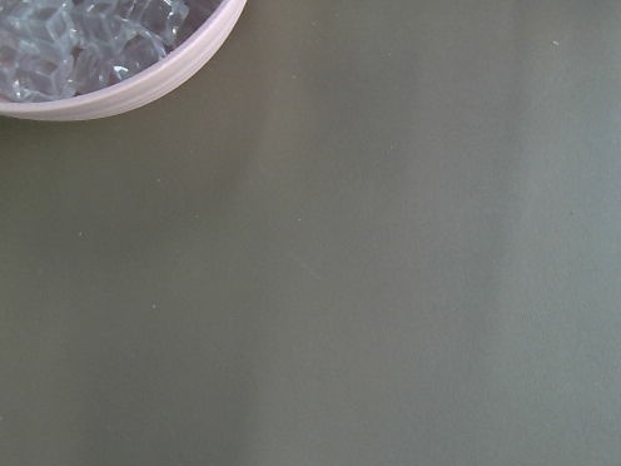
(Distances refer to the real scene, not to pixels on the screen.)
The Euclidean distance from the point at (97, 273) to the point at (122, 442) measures 93 millimetres.
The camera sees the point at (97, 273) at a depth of 319 millimetres.
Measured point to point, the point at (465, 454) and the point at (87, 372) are 210 millimetres apart.
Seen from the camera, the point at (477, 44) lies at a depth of 334 millimetres.
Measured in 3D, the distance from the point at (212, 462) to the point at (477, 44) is 276 millimetres.
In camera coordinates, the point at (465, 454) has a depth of 309 millimetres.
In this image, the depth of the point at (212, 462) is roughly 308 millimetres.
